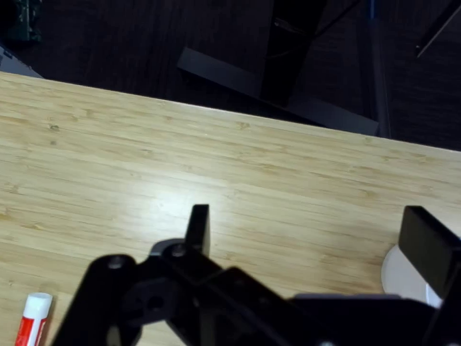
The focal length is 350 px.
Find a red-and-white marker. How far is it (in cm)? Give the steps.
Location: (33, 317)
Endpoints: (22, 317), (45, 323)
Apparent size = sqrt((45 - 22)^2 + (323 - 317)^2) = 24 px
Physical size ≈ 1.9 cm
Distance from the camera = focal length * physical size / apparent size = 350 * 1.9 / 24 = 27.7 cm
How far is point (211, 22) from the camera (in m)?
1.161
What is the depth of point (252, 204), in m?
0.312
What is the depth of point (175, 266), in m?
0.108
